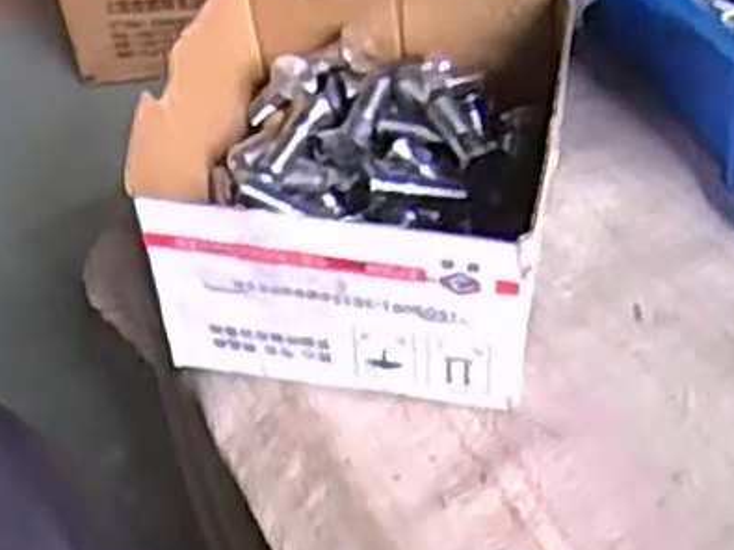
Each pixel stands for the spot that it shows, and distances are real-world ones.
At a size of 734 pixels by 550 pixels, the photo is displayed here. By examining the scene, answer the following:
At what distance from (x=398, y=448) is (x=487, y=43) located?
0.173m

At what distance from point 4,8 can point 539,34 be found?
0.848m

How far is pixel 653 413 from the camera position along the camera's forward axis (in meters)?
0.435

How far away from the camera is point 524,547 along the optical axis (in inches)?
15.74

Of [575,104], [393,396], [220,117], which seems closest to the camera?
[393,396]

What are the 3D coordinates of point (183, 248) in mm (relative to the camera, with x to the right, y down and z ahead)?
(-61, -9, 411)

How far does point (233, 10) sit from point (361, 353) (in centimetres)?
15.4

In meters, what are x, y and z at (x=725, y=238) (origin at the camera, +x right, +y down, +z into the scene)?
(0.138, -0.014, 0.494)

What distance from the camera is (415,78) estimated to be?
1.632ft

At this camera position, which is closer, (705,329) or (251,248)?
(251,248)

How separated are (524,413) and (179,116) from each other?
17.0 cm

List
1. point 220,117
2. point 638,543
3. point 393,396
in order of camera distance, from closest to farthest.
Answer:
point 638,543 < point 393,396 < point 220,117

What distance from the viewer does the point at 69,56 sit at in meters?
1.144

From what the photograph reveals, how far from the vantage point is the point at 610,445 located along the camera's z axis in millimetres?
430

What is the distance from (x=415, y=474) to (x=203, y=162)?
0.156 m

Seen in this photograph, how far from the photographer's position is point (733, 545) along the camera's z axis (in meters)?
0.399

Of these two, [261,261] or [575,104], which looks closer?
[261,261]

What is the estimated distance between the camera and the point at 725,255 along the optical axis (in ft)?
1.593

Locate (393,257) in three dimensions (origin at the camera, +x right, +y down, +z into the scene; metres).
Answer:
(0.008, -0.005, 0.390)

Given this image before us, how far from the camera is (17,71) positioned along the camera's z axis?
1.156m

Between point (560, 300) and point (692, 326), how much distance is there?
1.92 inches

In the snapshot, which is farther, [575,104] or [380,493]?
[575,104]

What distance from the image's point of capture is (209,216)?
1.309 feet
